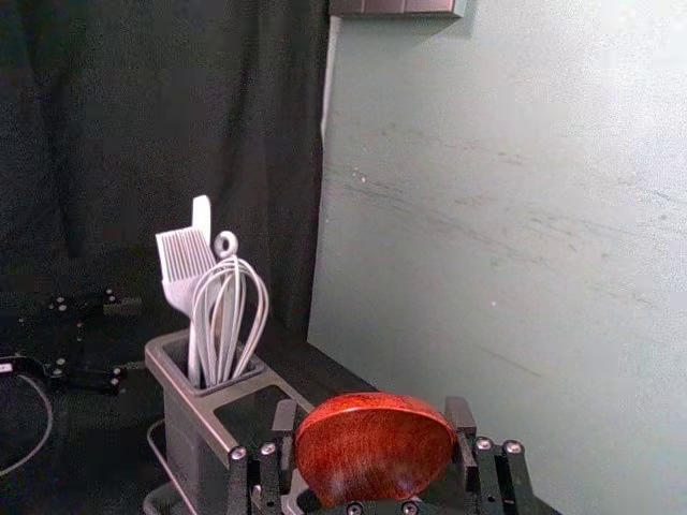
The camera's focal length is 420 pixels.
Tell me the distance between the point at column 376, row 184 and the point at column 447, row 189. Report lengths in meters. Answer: Approximately 0.158 m.
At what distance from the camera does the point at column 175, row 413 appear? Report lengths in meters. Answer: Approximately 0.295 m.
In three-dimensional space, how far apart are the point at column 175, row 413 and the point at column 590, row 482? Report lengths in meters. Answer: Approximately 0.698 m.
